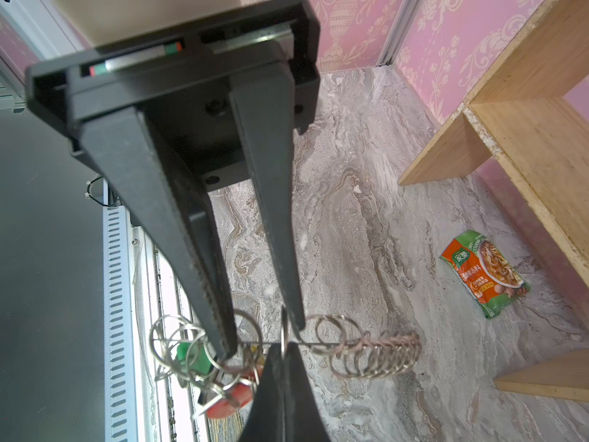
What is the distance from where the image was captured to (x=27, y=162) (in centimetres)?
47.4

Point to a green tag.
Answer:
[196, 356]

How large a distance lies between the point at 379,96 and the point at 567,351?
0.67m

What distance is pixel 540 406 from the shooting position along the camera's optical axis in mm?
436

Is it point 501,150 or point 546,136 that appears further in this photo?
point 546,136

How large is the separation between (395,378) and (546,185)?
341mm

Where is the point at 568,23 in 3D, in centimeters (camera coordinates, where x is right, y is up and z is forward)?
(33.8, 22.9, 31.8)

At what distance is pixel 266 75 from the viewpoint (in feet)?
0.26

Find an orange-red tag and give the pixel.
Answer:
(233, 394)

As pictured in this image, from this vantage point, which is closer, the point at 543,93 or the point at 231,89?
the point at 231,89

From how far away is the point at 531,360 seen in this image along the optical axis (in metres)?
0.47

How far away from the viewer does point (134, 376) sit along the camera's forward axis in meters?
0.36

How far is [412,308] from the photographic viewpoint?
0.47m

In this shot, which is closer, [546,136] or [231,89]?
[231,89]

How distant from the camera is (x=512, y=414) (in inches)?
16.69

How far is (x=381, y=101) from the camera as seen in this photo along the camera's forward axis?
0.72m

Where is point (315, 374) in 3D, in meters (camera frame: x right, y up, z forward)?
(0.032, -0.227, 0.402)

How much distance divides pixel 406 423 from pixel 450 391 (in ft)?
0.31

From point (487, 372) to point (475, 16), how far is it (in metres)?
0.71
